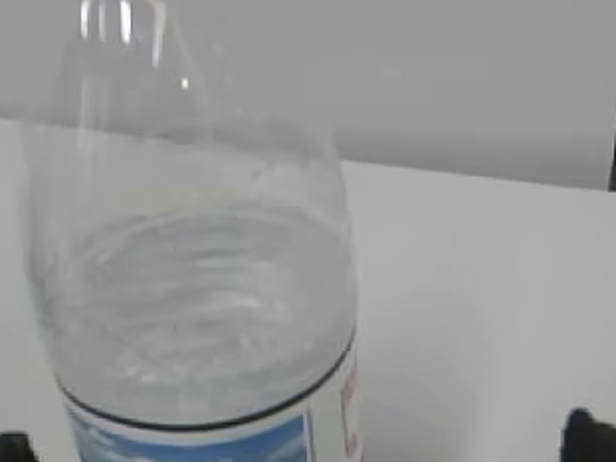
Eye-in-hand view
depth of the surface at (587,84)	0.448 meters
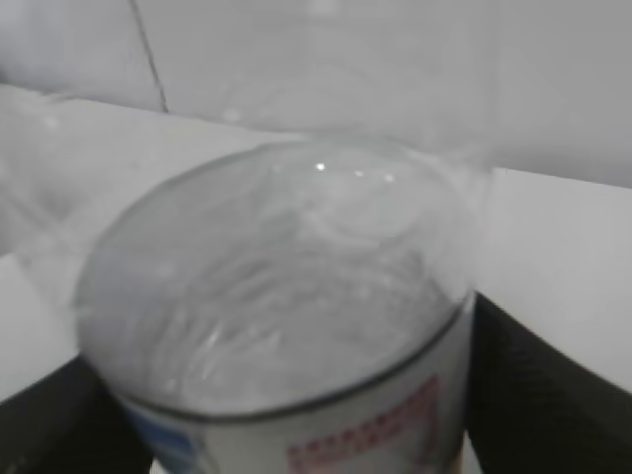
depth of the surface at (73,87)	0.526 meters
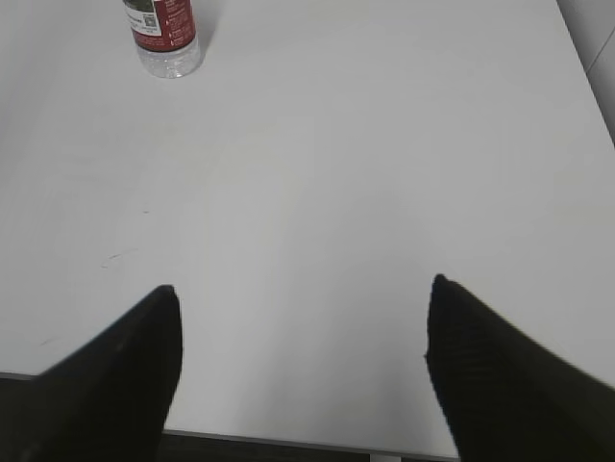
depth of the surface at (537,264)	0.385 meters
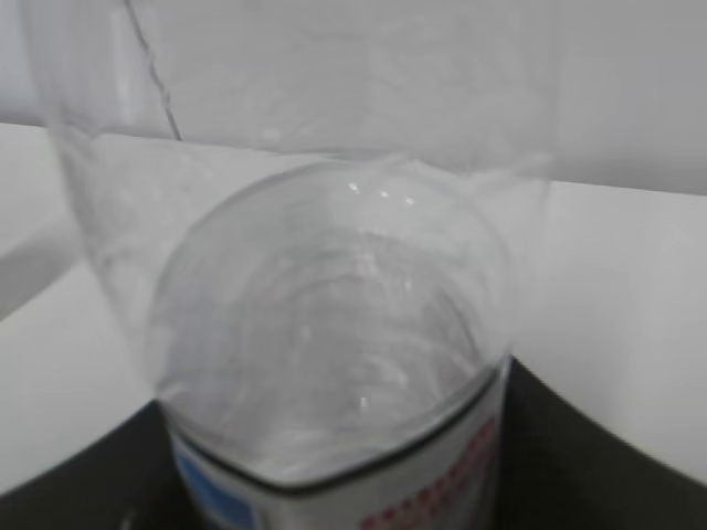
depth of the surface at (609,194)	0.292 meters
